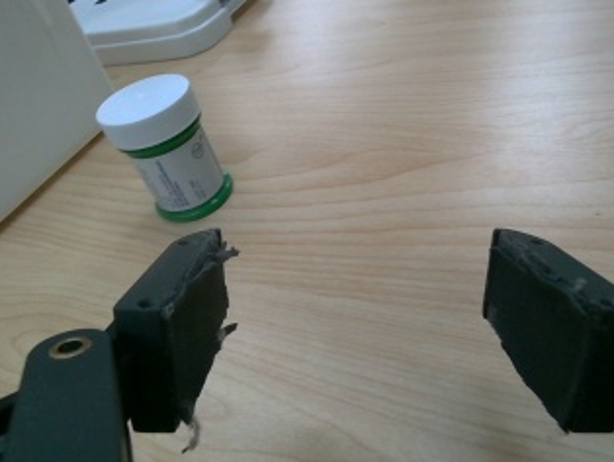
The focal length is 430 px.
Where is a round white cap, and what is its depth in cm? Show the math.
Pixel: (147, 112)
Endpoints: (106, 133), (192, 90)
Size in pixels = √((192 - 106)² + (133 - 90)²) = 96 px
Actual size ≈ 3.7 cm
Depth = focal length · actual size / size in pixels = 430 · 3.7 / 96 = 16.6 cm
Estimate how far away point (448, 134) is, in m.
0.201
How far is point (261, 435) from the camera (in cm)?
12.1
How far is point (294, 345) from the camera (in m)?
0.139
